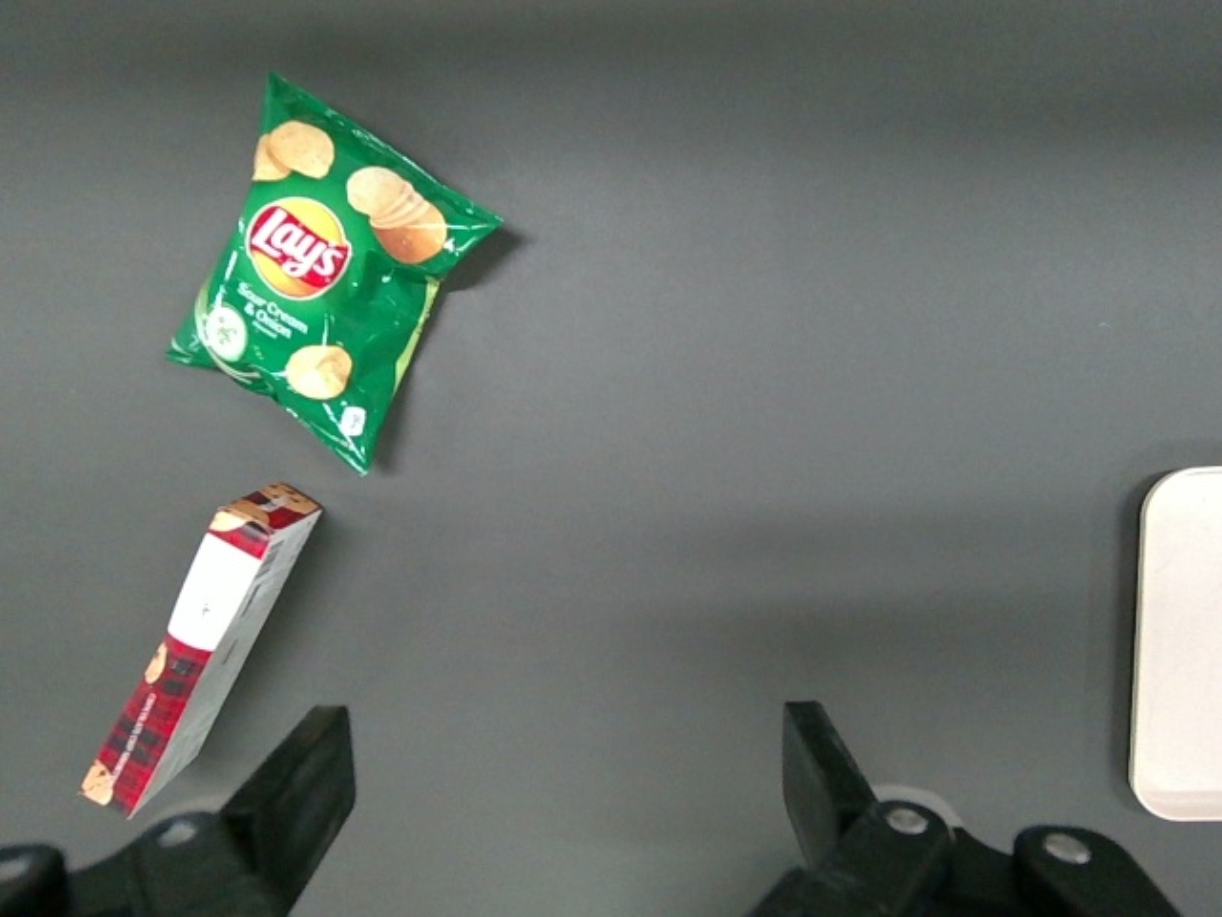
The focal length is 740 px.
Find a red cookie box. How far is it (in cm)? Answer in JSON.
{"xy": [197, 646], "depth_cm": 48.4}
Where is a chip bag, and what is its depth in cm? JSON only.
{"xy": [327, 260], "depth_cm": 46.0}
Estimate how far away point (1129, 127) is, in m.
0.49
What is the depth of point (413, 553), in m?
0.56
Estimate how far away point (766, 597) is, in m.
0.55
